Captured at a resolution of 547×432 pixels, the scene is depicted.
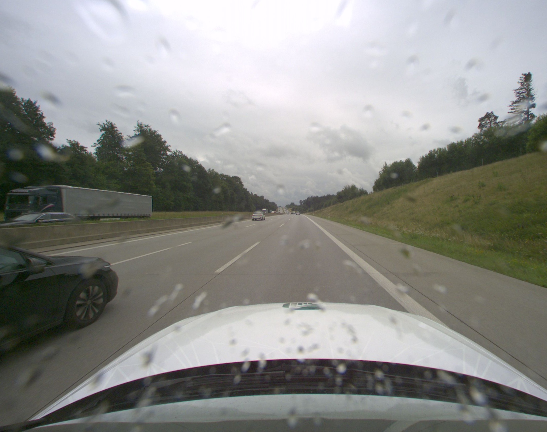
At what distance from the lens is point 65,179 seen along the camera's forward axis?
53.4m

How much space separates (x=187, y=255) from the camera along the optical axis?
9187 millimetres

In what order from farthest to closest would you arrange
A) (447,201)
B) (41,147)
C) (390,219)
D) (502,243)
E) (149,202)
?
(41,147) > (149,202) > (390,219) > (447,201) > (502,243)

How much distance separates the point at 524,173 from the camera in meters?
17.6

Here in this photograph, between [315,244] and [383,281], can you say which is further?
[315,244]

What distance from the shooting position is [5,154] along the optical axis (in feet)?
136

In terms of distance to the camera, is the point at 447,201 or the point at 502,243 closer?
the point at 502,243

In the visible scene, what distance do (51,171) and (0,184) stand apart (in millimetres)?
8004

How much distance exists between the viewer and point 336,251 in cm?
884

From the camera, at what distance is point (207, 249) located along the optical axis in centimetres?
1057

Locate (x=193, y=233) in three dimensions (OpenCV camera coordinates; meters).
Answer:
(-5.53, 1.21, 18.16)

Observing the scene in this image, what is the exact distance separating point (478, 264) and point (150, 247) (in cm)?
1222

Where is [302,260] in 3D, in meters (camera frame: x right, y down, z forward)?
(0.92, 1.33, 7.55)

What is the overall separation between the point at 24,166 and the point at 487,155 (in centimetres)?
8124

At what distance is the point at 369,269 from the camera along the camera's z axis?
241 inches

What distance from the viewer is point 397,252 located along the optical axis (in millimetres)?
8269

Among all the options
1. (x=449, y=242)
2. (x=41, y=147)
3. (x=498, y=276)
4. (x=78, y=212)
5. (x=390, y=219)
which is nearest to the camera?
(x=498, y=276)

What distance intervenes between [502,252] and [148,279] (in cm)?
1226

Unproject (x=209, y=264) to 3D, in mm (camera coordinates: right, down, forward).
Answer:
(-1799, 1382, 7370)

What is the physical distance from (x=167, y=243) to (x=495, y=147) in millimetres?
55512

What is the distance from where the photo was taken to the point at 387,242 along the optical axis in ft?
36.6

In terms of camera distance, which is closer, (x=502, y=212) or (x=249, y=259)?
(x=249, y=259)

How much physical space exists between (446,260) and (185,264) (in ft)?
25.2
